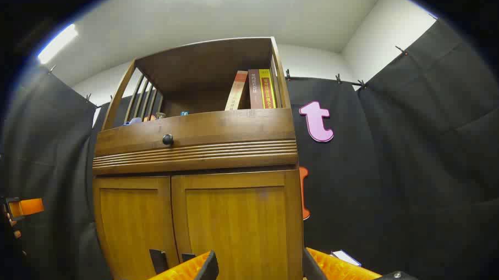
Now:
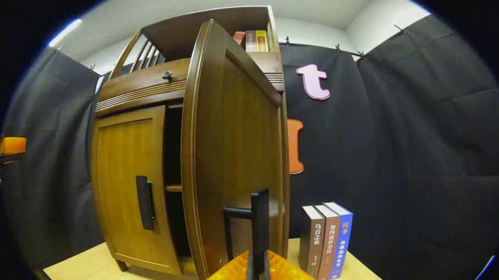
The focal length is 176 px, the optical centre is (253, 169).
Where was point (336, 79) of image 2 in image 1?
[338, 117]
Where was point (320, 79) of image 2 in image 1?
[323, 118]
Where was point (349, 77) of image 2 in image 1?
[351, 112]
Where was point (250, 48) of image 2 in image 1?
[254, 93]
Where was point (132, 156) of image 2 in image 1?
[140, 226]
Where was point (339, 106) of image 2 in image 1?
[342, 146]
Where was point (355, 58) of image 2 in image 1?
[356, 88]
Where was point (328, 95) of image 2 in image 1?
[331, 136]
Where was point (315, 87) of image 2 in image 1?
[319, 127]
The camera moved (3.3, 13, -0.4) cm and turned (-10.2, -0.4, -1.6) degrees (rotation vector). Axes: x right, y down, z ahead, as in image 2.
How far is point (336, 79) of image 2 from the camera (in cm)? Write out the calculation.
Match in image 1: (338, 117)
Lens distortion: too large to triangulate
Estimated depth ≈ 92.2 cm
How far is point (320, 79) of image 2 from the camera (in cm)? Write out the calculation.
Match in image 1: (323, 118)
Lens distortion: too large to triangulate
Estimated depth ≈ 93.2 cm
